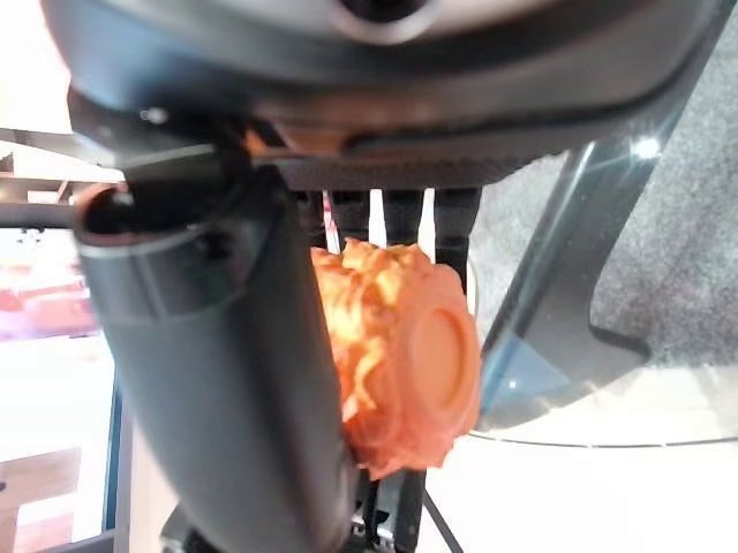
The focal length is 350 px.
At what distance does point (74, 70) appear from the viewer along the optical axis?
42 millimetres

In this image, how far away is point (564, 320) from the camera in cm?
31.9

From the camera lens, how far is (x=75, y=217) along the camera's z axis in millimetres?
46

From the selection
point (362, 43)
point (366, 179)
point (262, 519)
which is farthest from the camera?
point (366, 179)

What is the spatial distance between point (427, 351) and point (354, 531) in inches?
3.81

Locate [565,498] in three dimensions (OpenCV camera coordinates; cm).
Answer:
(37.4, 39.9, 65.1)

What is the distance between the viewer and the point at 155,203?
0.047 m

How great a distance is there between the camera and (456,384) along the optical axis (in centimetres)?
11.8

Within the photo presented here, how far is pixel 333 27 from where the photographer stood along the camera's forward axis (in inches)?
1.53

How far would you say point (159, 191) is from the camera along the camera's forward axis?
47mm

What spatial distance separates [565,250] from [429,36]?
0.899ft

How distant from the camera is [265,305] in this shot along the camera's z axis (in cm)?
4.9

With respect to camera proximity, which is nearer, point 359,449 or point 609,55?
point 609,55

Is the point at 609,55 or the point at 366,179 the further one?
the point at 366,179

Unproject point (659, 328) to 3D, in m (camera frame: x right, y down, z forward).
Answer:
(0.378, 0.054, 0.447)

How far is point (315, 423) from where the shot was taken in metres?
0.062

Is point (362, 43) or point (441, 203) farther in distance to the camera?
point (441, 203)

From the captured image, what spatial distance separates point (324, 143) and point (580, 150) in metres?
0.265

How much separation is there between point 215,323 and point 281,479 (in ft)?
0.104

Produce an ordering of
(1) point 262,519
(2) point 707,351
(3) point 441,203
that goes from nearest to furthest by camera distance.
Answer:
(1) point 262,519 → (3) point 441,203 → (2) point 707,351

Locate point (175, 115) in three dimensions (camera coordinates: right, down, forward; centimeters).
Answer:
(-2.6, -2.3, 4.6)

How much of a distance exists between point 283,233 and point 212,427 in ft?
0.102

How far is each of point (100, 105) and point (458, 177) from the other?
69 millimetres
